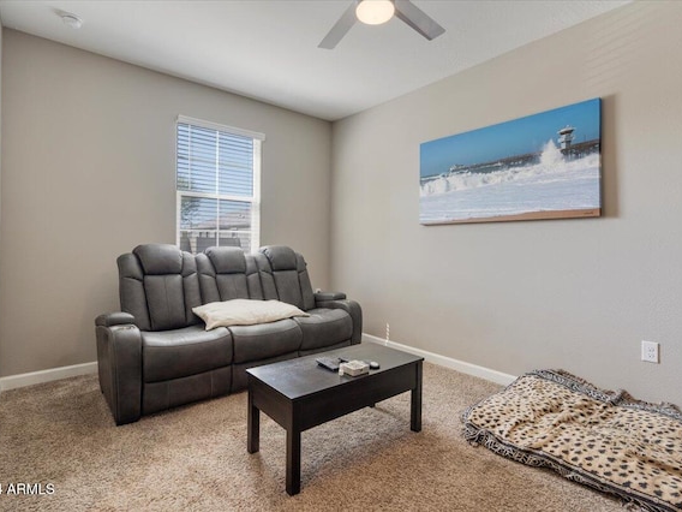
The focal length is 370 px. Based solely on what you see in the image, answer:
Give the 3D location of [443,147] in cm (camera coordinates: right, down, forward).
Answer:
(95, -100, 340)

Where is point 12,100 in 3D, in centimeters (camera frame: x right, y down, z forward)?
(-248, -117, 288)

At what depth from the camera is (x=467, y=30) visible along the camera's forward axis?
267 centimetres

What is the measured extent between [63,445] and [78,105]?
2598 mm

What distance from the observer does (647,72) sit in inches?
90.2

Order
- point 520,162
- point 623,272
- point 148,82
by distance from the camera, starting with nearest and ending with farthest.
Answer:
point 623,272, point 520,162, point 148,82

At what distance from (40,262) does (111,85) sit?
1.59 meters

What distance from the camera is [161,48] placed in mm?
3079

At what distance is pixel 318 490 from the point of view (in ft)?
5.55

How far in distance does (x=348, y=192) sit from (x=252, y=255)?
4.82 feet

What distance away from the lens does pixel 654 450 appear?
1.80 meters

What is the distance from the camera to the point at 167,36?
2897 mm

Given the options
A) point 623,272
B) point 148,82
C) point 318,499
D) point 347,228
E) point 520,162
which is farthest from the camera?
point 347,228

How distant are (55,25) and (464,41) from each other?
305cm

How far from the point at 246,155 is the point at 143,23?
1.58 m

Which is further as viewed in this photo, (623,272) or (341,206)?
(341,206)

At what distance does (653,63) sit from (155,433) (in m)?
3.78

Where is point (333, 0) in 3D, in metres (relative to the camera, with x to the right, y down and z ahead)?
(-0.05, -1.65, 2.40)

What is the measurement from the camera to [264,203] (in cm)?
426

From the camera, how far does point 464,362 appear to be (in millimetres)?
3278

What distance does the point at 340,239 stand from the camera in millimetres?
4662

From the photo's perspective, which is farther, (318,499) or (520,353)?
(520,353)

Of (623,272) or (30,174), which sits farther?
(30,174)
